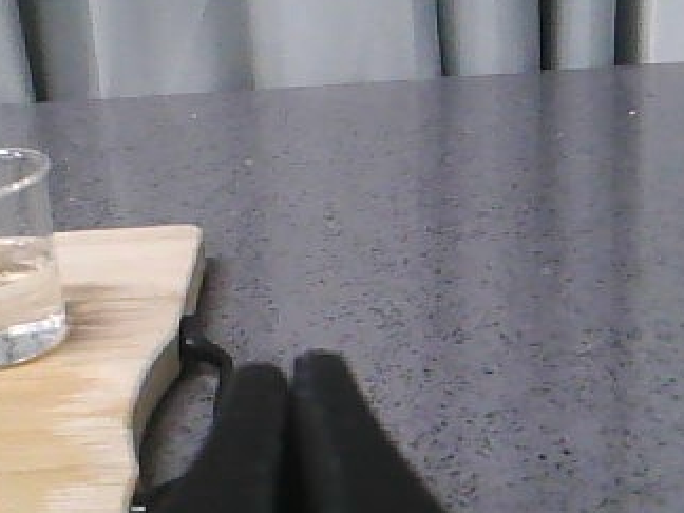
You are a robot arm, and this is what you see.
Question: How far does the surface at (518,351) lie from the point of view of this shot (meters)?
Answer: 0.364

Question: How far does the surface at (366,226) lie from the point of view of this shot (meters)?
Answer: 0.478

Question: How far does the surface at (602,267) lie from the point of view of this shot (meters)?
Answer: 0.425

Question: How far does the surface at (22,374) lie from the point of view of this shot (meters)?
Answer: 0.329

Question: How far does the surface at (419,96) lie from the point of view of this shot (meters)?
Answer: 0.688

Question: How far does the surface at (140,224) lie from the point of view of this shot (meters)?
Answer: 0.496

